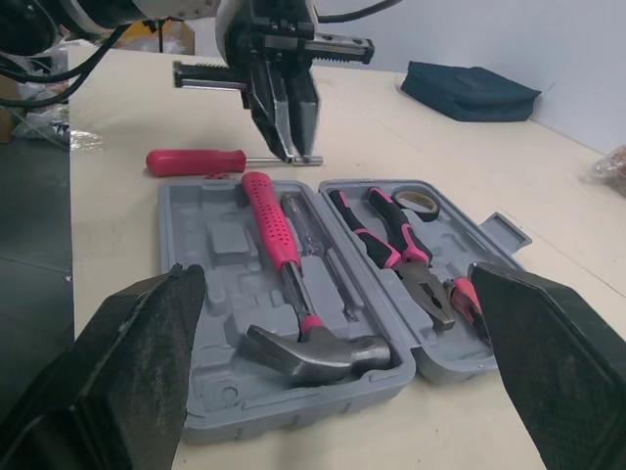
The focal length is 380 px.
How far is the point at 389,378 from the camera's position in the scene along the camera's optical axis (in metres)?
0.20

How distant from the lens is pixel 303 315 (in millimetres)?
229

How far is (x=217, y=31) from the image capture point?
250mm

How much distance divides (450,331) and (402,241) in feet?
0.26

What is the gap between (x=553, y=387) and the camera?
6.8cm

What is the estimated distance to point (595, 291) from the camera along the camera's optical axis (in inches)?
12.90

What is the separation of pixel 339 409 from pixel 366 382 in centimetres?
1.9

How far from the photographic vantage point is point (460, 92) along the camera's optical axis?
655 mm

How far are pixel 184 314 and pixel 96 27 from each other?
12.54 inches

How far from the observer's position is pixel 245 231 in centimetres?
28.3

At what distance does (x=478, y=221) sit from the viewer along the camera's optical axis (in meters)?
0.39

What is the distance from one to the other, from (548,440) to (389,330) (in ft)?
0.52

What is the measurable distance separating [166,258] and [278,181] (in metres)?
0.13

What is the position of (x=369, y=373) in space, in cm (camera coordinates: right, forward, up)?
(2.9, 20.4, -7.1)

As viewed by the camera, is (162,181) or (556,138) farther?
(556,138)

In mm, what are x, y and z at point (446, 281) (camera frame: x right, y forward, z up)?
(93, 276, -31)

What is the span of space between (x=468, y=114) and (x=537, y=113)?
191 mm

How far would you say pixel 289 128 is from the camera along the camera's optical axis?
8.28 inches

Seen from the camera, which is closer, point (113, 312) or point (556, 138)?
point (113, 312)

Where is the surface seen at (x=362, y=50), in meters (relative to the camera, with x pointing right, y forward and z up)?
(0.030, 0.240, 0.115)

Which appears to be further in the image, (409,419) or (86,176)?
(86,176)

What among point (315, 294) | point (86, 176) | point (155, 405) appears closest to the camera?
point (155, 405)

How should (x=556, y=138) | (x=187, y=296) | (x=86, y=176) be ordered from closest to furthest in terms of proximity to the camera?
1. (x=187, y=296)
2. (x=86, y=176)
3. (x=556, y=138)
